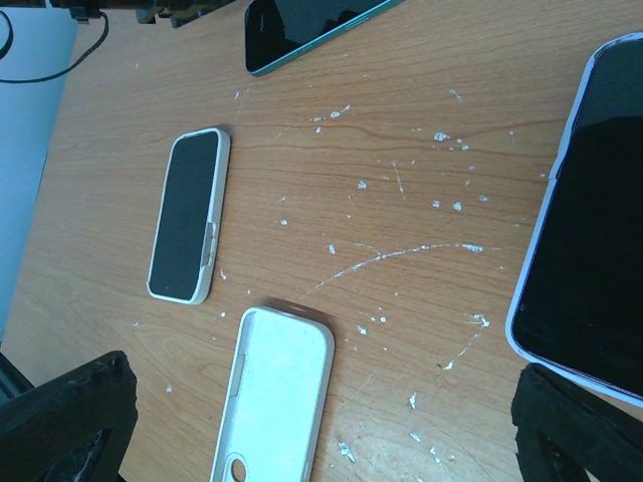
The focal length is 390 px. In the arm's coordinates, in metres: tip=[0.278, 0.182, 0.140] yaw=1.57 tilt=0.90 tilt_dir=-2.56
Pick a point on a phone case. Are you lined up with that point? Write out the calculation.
Phone case: pixel (271, 421)
Going straight down, the gripper lands at: (475, 350)
Offset right in the picture ≈ -0.136 m
Offset up in the picture ≈ -0.049 m
Picture right, in the arm's axes = (cos(yaw), sin(yaw)) = (cos(1.57), sin(1.57)) = (0.001, 1.000)
Picture up, in the arm's axes = (-sin(yaw), cos(yaw)) = (-1.000, 0.001)
Move = offset right × picture right + offset up × picture up = -0.136 × (0.001, 1.000) + (-0.049) × (-1.000, 0.001) = (0.049, -0.136) m
New position = tip + move = (0.278, 0.182) + (0.049, -0.136) = (0.327, 0.046) m
Length of the move = √(0.049² + (-0.136)²) = 0.145 m
Lined up (within 0.02 m)? 0.145 ≥ 0.02, so no
